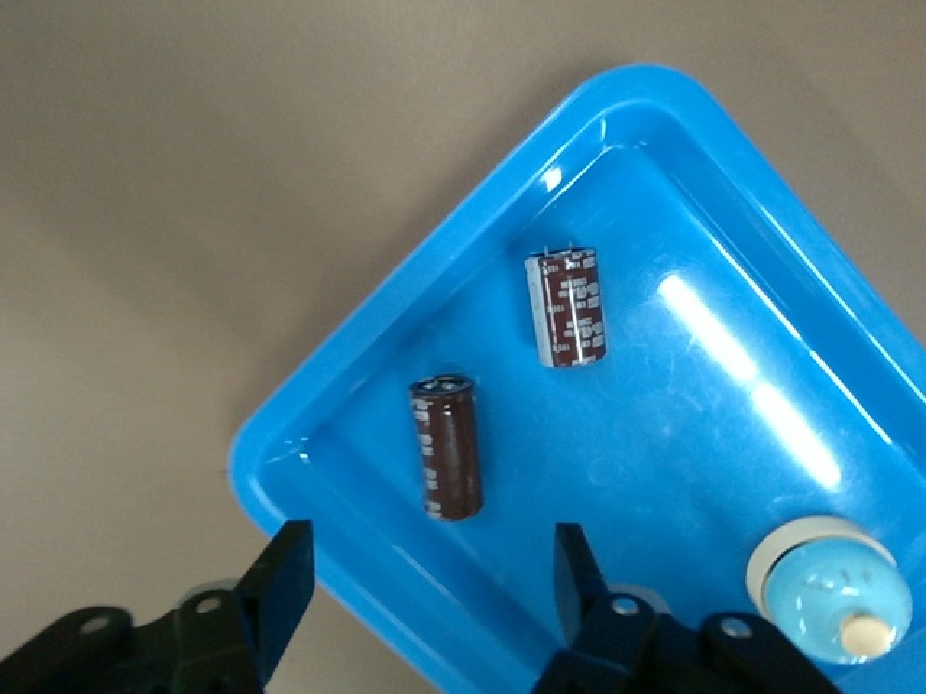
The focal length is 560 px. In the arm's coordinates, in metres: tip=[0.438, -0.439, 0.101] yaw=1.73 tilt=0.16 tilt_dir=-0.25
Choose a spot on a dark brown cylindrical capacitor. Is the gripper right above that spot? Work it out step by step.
Dark brown cylindrical capacitor: pixel (442, 398)
Spot straight below the gripper: (455, 453)
Gap right in the picture ≈ -0.005 m
Gap up in the picture ≈ 0.025 m
Picture right, in the arm's axes = (cos(yaw), sin(yaw)) = (cos(1.73), sin(1.73)) = (-0.159, 0.987)
Picture up, in the arm's axes = (-sin(yaw), cos(yaw)) = (-0.987, -0.159)
Move = gap right × picture right + gap up × picture up = -0.005 × (-0.159, 0.987) + 0.025 × (-0.987, -0.159) = (-0.024, -0.009) m
Target = tip + move = (0.438, -0.439) + (-0.024, -0.009) = (0.414, -0.448) m
Length of the move = √((-0.024)² + (-0.009)²) = 0.026 m
Lined up (within 0.02 m)? 0.026 ≥ 0.02, so no
